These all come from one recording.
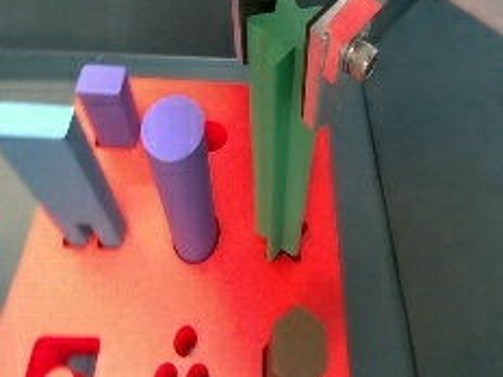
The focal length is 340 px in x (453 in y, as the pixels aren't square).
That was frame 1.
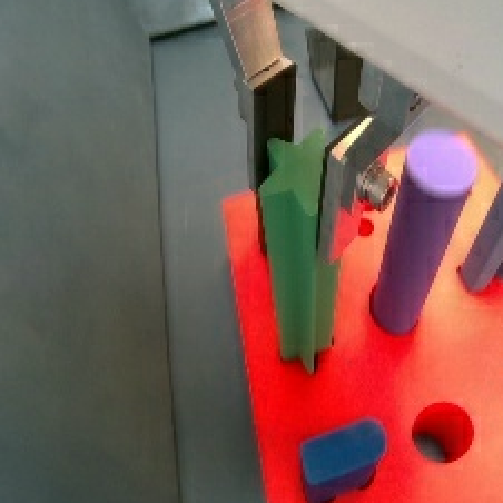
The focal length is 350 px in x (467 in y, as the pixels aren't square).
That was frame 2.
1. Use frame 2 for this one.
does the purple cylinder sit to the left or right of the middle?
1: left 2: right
2
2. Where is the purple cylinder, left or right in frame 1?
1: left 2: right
1
